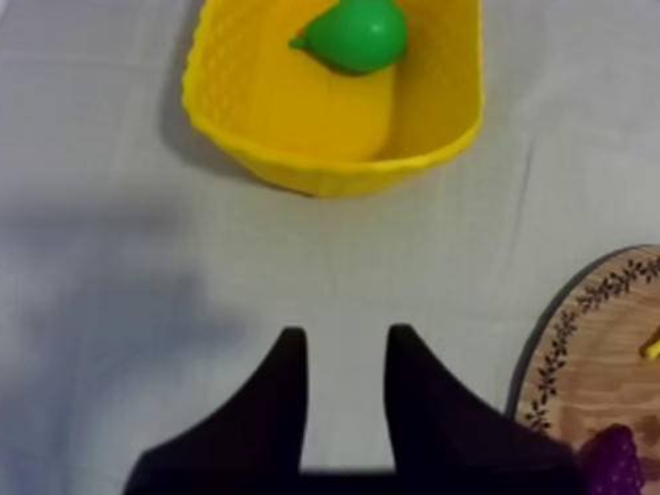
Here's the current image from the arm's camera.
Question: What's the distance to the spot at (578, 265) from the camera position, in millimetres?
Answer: 420

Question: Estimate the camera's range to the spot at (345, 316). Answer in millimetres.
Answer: 403

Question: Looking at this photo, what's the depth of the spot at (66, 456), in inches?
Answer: 14

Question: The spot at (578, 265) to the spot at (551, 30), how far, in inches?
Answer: 10

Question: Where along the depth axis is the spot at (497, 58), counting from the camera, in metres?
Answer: 0.45

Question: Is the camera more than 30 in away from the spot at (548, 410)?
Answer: No.

